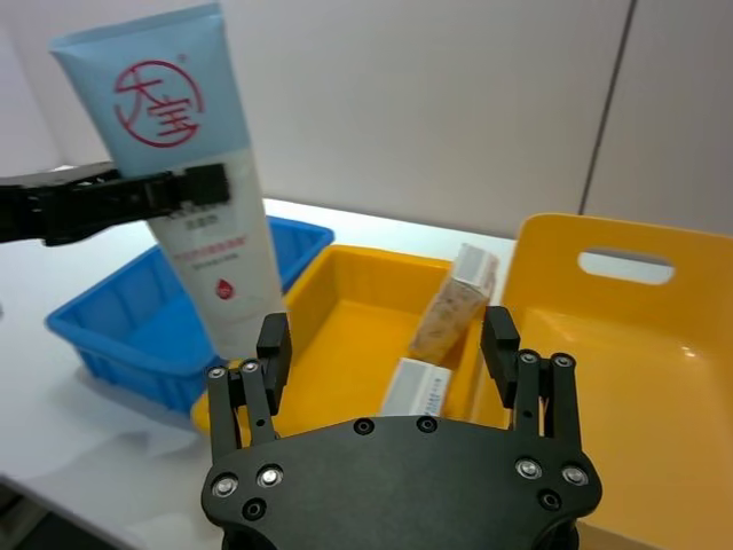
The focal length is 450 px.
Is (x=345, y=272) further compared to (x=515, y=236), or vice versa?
(x=515, y=236)

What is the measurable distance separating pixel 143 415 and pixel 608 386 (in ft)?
1.347

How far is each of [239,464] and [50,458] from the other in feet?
1.157

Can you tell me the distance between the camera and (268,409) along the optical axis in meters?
0.139

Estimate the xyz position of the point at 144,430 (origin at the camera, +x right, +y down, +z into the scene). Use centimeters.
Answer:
(-19.1, 13.4, 38.1)

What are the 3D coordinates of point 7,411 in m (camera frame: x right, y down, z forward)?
(-0.324, 0.124, 0.399)

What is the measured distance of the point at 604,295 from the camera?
43.8cm

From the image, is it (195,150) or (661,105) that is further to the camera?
(661,105)

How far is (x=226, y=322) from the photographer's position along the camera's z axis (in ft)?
0.812

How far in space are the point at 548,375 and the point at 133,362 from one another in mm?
322

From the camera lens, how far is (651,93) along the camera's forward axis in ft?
1.403

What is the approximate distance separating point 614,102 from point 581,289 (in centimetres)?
18.9

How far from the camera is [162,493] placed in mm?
336

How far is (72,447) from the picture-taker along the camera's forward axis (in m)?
0.370

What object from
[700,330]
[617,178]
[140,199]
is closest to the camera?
[140,199]

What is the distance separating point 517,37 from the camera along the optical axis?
44.5cm

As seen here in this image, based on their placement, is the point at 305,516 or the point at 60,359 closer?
the point at 305,516

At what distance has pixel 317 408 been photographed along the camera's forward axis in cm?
38.5

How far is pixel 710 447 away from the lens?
0.341 m

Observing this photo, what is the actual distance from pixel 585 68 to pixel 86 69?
0.435 meters

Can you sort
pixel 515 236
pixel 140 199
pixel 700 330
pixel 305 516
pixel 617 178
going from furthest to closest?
1. pixel 515 236
2. pixel 617 178
3. pixel 700 330
4. pixel 140 199
5. pixel 305 516

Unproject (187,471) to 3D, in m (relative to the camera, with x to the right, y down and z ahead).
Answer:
(-0.142, 0.155, 0.350)

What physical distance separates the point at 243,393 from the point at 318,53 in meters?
0.491
